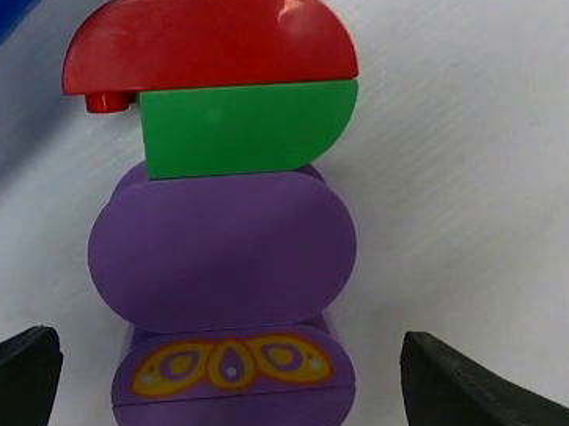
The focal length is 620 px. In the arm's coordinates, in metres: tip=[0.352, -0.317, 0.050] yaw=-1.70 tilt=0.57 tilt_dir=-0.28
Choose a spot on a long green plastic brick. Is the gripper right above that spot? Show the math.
Long green plastic brick: pixel (231, 128)
Spot straight below the gripper: (226, 338)
Gap right in the image ≈ 0.001 m
Gap up in the image ≈ 0.051 m
Image right, in the arm's axes = (cos(yaw), sin(yaw)) = (cos(-1.70), sin(-1.70)) = (-0.129, -0.992)
Image up, in the arm's axes = (-sin(yaw), cos(yaw)) = (0.992, -0.129)
Move = gap right · image right + gap up · image up = 0.001 · (-0.129, -0.992) + 0.051 · (0.992, -0.129) = (0.050, -0.008) m
Goal = tip + move = (0.352, -0.317) + (0.050, -0.008) = (0.402, -0.325) m
Distance to move = √(0.050² + (-0.008)²) = 0.051 m
Lined up (within 0.02 m)? 0.051 ≥ 0.02, so no
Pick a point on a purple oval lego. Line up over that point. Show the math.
Purple oval lego: pixel (241, 249)
Spot straight below the gripper: (226, 338)
Gap right in the image ≈ 0.004 m
Gap up in the image ≈ 0.024 m
Image right, in the arm's axes = (cos(yaw), sin(yaw)) = (cos(-1.70), sin(-1.70)) = (-0.129, -0.992)
Image up, in the arm's axes = (-sin(yaw), cos(yaw)) = (0.992, -0.129)
Move = gap right · image right + gap up · image up = 0.004 · (-0.129, -0.992) + 0.024 · (0.992, -0.129) = (0.023, -0.007) m
Goal = tip + move = (0.352, -0.317) + (0.023, -0.007) = (0.375, -0.324) m
Distance to move = √(0.023² + (-0.007)²) = 0.024 m
Lined up before the move (within 0.02 m)? 0.024 ≥ 0.02, so no
